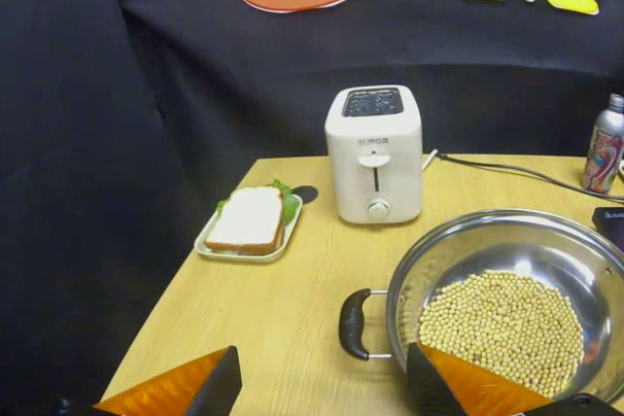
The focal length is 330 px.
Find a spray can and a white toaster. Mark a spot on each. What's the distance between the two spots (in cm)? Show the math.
Spray can: pixel (598, 181), depth ≈ 40.8 cm
White toaster: pixel (374, 119), depth ≈ 39.5 cm
Offset in the image plane ≈ 39.9 cm
Depth offset = 40.8 - 39.5 = 1.3 cm
Total distance = √(offset in the image plane² + depth offset²) = √(39.9² + 1.3²) = 39.9 cm
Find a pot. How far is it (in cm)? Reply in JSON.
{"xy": [533, 243], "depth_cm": 31.6}
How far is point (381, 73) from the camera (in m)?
0.603
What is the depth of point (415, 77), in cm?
60.0
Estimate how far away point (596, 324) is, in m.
0.236
